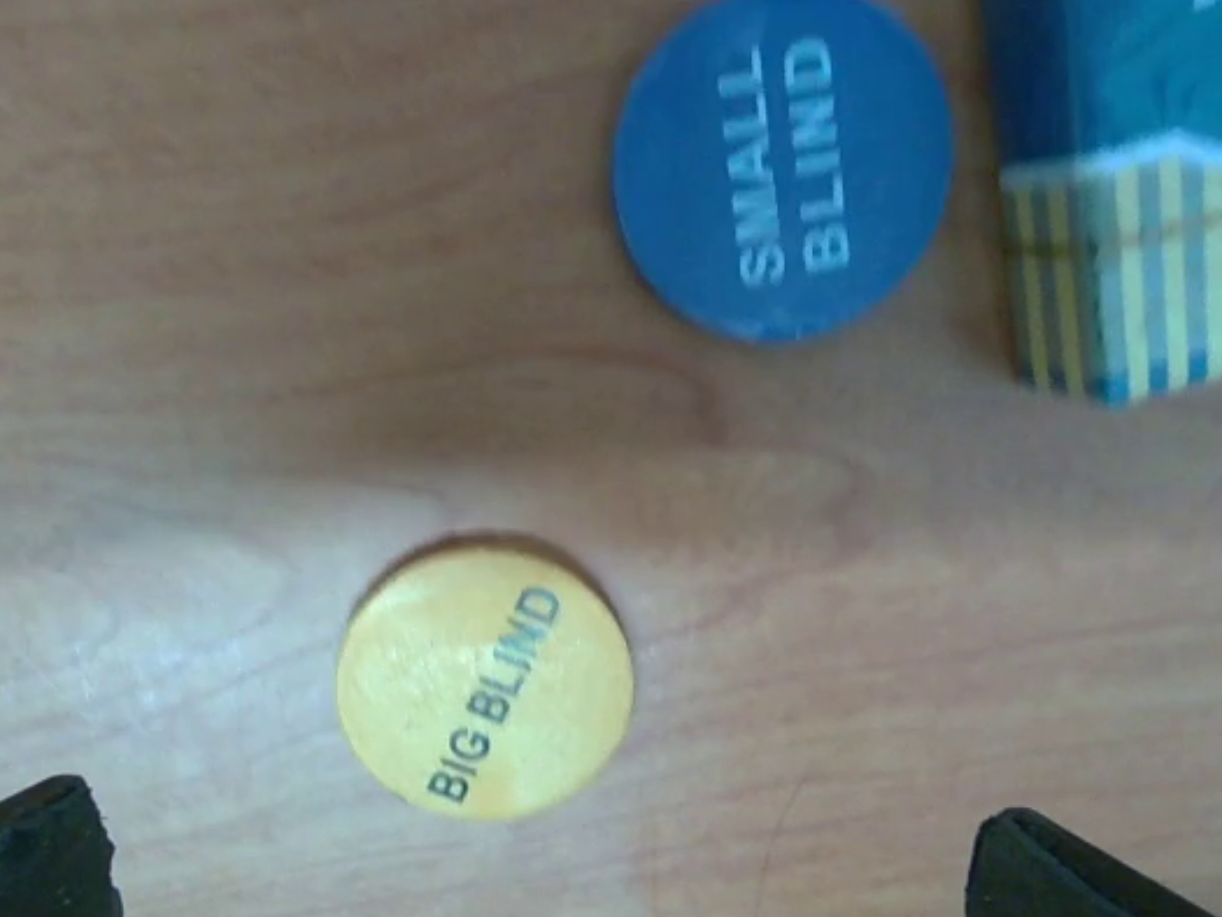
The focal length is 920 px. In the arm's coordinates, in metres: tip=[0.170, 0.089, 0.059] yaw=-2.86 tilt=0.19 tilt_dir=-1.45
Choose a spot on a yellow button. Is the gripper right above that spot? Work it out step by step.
Yellow button: at (485, 678)
Where the gripper would land: (539, 637)
Gap right in the image ≈ -0.008 m
Gap up in the image ≈ -0.007 m
Image right, in the arm's axes = (cos(yaw), sin(yaw)) = (cos(-2.86), sin(-2.86)) = (-0.961, -0.278)
Image up, in the arm's axes = (-sin(yaw), cos(yaw)) = (0.278, -0.961)
Move = gap right · image right + gap up · image up = -0.008 · (-0.961, -0.278) + (-0.007) · (0.278, -0.961) = (0.006, 0.009) m
Target = tip + move = (0.170, 0.089) + (0.006, 0.009) = (0.176, 0.098) m
Distance to move = √(0.006² + 0.009²) = 0.011 m
Lined up (within 0.02 m)? 0.011 < 0.02, so yes
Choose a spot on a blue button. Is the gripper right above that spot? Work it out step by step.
Blue button: at (780, 159)
Where the gripper would land: (539, 637)
Gap right in the image ≈ 0.034 m
Gap up in the image ≈ 0.070 m
Image right, in the arm's axes = (cos(yaw), sin(yaw)) = (cos(-2.86), sin(-2.86)) = (-0.961, -0.278)
Image up, in the arm's axes = (-sin(yaw), cos(yaw)) = (0.278, -0.961)
Move = gap right · image right + gap up · image up = 0.034 · (-0.961, -0.278) + 0.070 · (0.278, -0.961) = (-0.013, -0.077) m
Target = tip + move = (0.170, 0.089) + (-0.013, -0.077) = (0.157, 0.012) m
Distance to move = √((-0.013)² + (-0.077)²) = 0.078 m
Lined up (within 0.02 m)? 0.078 ≥ 0.02, so no
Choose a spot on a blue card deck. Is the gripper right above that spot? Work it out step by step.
Blue card deck: at (1141, 178)
Where the gripper would land: (539, 637)
Gap right in the image ≈ 0.074 m
Gap up in the image ≈ 0.066 m
Image right, in the arm's axes = (cos(yaw), sin(yaw)) = (cos(-2.86), sin(-2.86)) = (-0.961, -0.278)
Image up, in the arm's axes = (-sin(yaw), cos(yaw)) = (0.278, -0.961)
Move = gap right · image right + gap up · image up = 0.074 · (-0.961, -0.278) + 0.066 · (0.278, -0.961) = (-0.053, -0.084) m
Target = tip + move = (0.170, 0.089) + (-0.053, -0.084) = (0.117, 0.005) m
Distance to move = √((-0.053)² + (-0.084)²) = 0.099 m
Lined up (within 0.02 m)? 0.099 ≥ 0.02, so no
